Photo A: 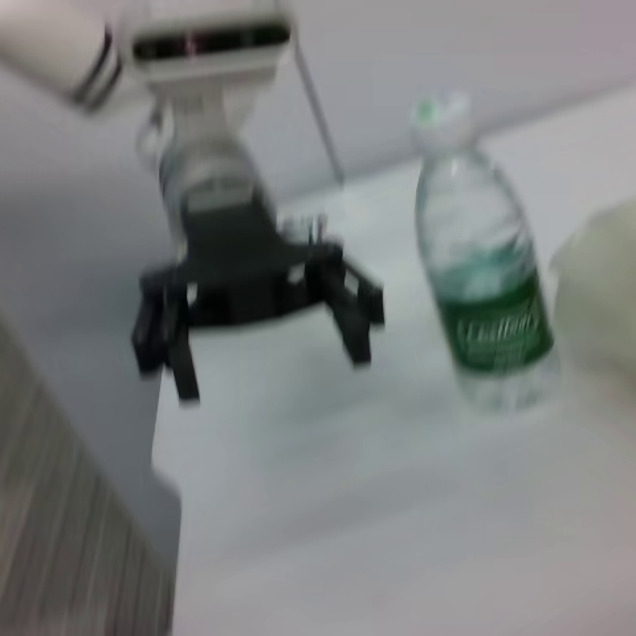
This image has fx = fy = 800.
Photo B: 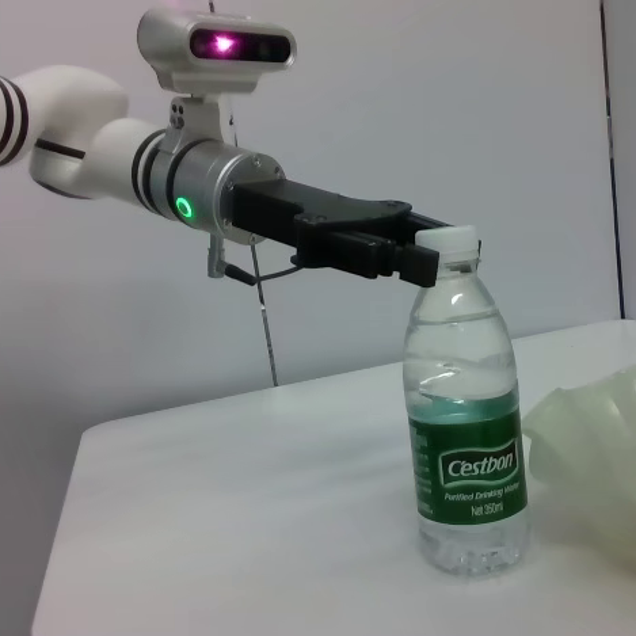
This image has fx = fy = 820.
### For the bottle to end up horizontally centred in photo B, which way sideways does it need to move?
Left.

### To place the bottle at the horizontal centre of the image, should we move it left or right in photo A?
Left.

